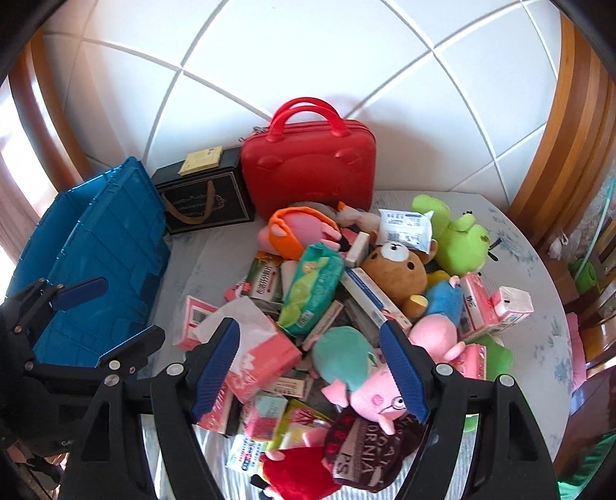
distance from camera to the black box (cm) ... 54.4
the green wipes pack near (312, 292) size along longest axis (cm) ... 14.7
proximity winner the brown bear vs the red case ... brown bear
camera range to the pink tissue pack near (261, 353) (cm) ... 31.0
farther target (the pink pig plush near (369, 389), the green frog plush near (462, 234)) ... green frog plush
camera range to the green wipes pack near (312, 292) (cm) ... 34.9
